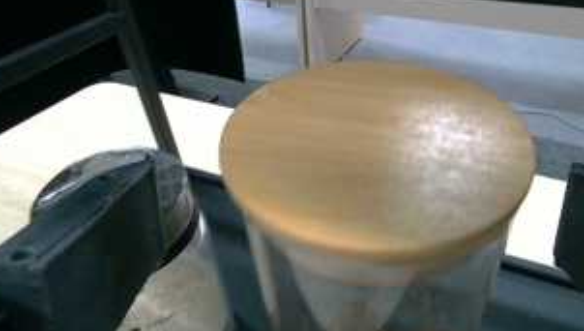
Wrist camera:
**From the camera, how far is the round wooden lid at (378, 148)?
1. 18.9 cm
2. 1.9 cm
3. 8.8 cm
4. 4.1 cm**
3

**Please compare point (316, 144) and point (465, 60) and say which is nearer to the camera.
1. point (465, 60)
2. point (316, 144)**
2

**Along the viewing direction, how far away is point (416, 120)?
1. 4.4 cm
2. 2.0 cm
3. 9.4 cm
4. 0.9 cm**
3

